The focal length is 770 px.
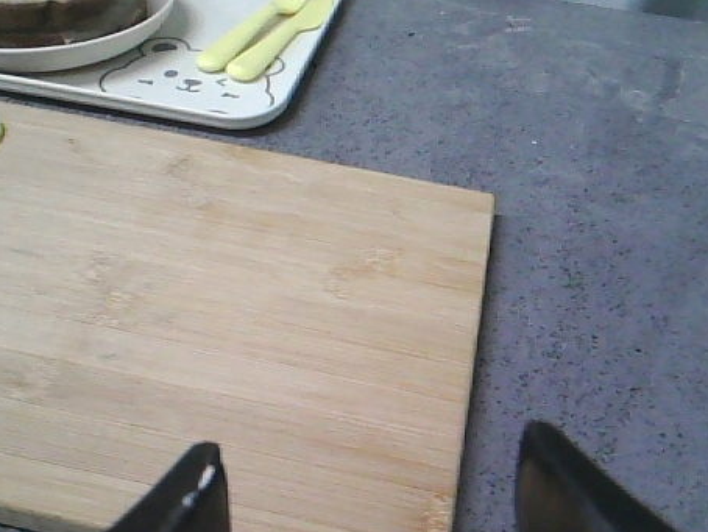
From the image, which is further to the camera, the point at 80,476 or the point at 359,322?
the point at 359,322

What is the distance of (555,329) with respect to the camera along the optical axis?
0.372 metres

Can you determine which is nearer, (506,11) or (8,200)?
(8,200)

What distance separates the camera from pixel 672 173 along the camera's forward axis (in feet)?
1.599

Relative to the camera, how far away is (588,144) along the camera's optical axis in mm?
506

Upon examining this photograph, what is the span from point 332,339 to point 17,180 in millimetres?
194

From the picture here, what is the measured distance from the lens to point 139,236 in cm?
37.8

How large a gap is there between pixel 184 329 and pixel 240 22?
33.6cm

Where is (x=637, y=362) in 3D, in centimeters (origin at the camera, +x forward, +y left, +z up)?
(36.0, -13.3, -4.5)

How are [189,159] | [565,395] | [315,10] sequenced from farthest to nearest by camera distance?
[315,10]
[189,159]
[565,395]

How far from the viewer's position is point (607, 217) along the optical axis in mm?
446

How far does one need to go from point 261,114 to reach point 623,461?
290 millimetres

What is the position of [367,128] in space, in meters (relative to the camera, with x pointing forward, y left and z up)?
(0.499, -0.009, 0.089)

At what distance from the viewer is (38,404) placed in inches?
11.77

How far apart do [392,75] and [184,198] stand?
219mm

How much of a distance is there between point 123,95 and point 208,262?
0.564ft

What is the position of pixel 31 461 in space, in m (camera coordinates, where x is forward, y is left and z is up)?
(0.281, 0.117, -0.071)

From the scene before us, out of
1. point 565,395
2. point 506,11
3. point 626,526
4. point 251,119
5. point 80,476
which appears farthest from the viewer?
point 506,11

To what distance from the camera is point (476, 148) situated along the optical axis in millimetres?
492

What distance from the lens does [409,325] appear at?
1.131ft

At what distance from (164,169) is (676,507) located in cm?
29.8

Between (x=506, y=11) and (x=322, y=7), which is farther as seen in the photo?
(x=506, y=11)

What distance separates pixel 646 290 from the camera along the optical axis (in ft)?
1.310
